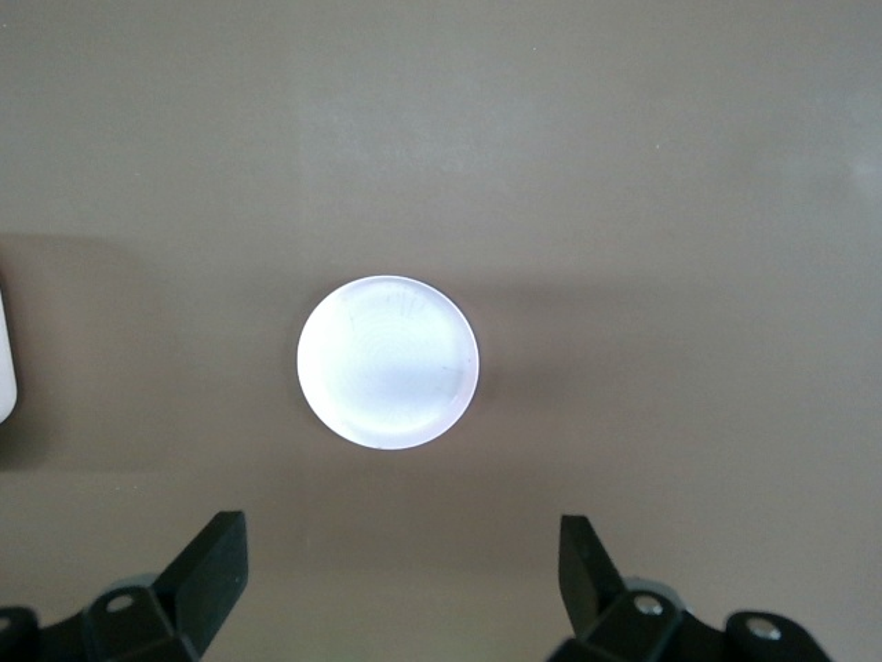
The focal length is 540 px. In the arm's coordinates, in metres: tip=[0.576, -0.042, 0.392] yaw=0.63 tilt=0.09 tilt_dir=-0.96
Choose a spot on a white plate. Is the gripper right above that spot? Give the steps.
White plate: at (387, 350)
Where the gripper would land: (430, 313)
Gap right in the picture ≈ -0.045 m
Gap up in the picture ≈ -0.039 m
Picture right, in the arm's axes = (cos(yaw), sin(yaw)) = (cos(0.63), sin(0.63)) = (0.808, 0.589)
Picture up, in the arm's axes = (-sin(yaw), cos(yaw)) = (-0.589, 0.808)
Move = gap right × picture right + gap up × picture up = -0.045 × (0.808, 0.589) + (-0.039) × (-0.589, 0.808) = (-0.013, -0.058) m
Target = tip + move = (0.576, -0.042) + (-0.013, -0.058) = (0.563, -0.100) m
Distance to move = √((-0.013)² + (-0.058)²) = 0.059 m
Lined up (within 0.02 m)? 0.059 ≥ 0.02, so no
